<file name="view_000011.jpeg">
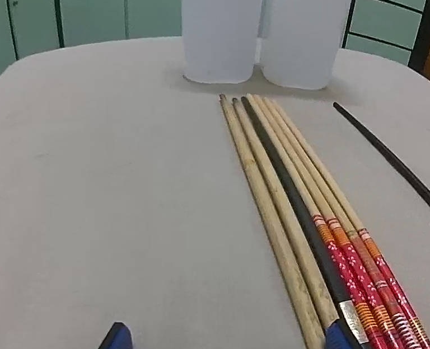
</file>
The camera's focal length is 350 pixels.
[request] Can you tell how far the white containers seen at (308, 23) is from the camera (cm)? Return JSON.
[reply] {"result_cm": 27}
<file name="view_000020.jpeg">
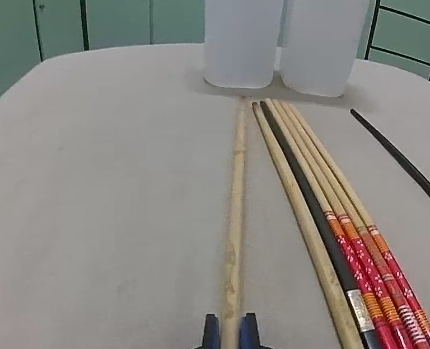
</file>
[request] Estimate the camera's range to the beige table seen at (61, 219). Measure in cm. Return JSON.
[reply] {"result_cm": 17}
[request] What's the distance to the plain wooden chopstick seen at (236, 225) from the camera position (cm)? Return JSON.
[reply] {"result_cm": 17}
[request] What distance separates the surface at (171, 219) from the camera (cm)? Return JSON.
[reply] {"result_cm": 17}
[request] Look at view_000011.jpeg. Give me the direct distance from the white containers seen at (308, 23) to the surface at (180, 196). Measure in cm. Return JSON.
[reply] {"result_cm": 20}
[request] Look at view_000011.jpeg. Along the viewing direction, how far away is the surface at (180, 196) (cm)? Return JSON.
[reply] {"result_cm": 18}
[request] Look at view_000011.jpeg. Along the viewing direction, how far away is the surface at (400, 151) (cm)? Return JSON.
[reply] {"result_cm": 24}
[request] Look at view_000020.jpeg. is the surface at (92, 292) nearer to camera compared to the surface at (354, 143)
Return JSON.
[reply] {"result": true}
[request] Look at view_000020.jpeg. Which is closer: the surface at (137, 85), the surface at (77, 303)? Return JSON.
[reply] {"result": "surface at (77, 303)"}
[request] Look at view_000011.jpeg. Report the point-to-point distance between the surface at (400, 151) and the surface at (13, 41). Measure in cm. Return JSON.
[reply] {"result_cm": 189}
